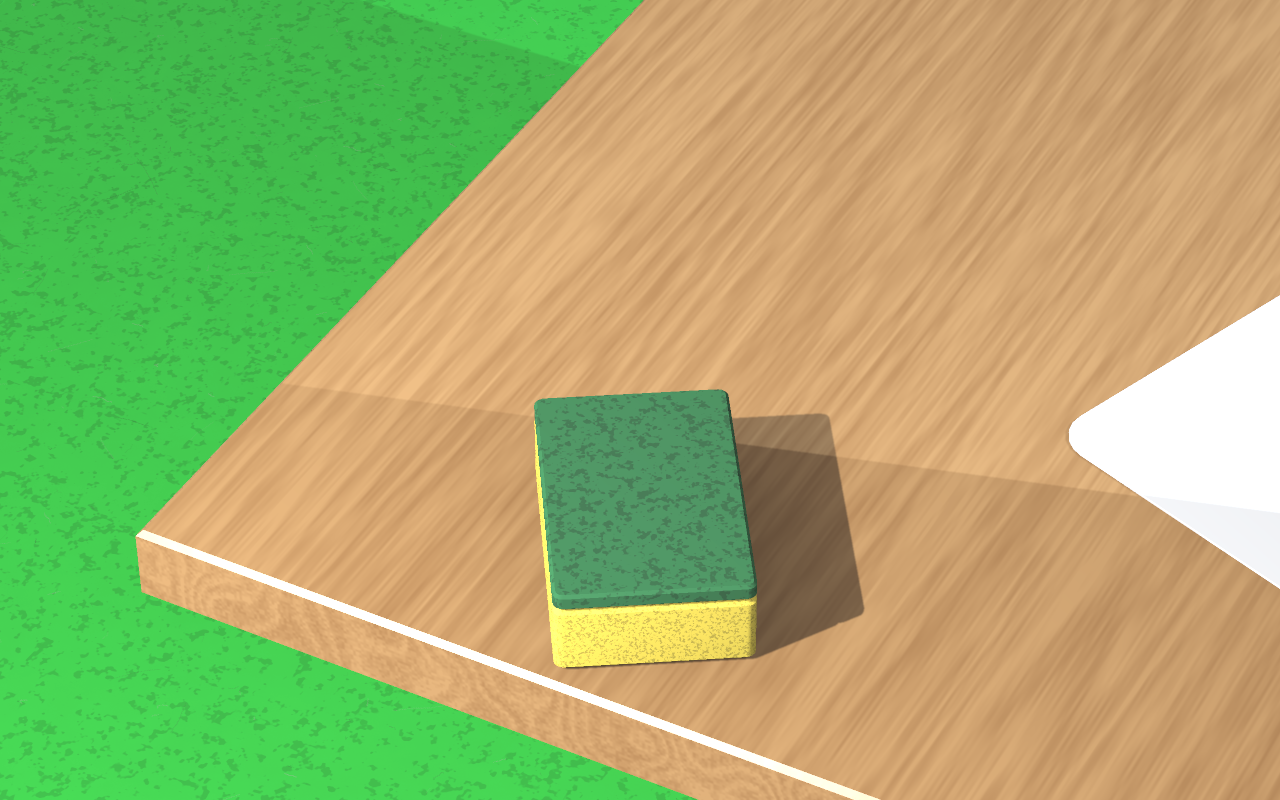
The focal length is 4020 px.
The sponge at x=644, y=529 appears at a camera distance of 1.3 m.
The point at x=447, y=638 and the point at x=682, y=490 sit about 0.1 m from each other.
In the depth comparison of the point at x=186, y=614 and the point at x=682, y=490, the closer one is the point at x=682, y=490.
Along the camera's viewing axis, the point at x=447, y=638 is 1.3 m out.
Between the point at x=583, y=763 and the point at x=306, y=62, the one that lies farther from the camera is the point at x=306, y=62.
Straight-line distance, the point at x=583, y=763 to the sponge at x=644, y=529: 1.2 m.
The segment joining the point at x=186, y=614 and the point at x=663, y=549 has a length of 1.3 m.
